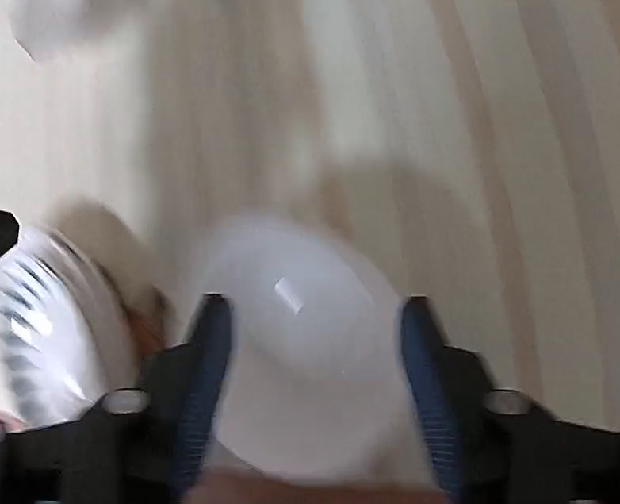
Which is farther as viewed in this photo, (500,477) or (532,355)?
(532,355)

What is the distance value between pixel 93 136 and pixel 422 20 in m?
0.26

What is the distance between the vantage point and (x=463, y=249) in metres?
0.21

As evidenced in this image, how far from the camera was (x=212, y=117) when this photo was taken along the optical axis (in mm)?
282

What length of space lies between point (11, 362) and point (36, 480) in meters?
0.38

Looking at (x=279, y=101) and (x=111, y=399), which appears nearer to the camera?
(x=111, y=399)

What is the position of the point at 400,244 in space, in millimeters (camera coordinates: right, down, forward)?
(43, -3, 229)

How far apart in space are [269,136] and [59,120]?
0.23m

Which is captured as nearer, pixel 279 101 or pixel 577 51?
pixel 577 51

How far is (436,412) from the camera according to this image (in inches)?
3.32

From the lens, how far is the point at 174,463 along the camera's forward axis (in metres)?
0.07

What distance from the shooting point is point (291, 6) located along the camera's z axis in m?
0.25

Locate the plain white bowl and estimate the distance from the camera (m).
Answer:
(297, 326), 0.256 m

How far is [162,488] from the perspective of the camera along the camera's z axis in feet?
0.23

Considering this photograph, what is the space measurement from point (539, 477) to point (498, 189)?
0.16 meters

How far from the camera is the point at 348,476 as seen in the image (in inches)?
9.91

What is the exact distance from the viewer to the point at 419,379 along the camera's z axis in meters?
0.10

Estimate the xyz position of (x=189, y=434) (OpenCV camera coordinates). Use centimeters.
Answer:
(-2.1, 3.3, 8.1)
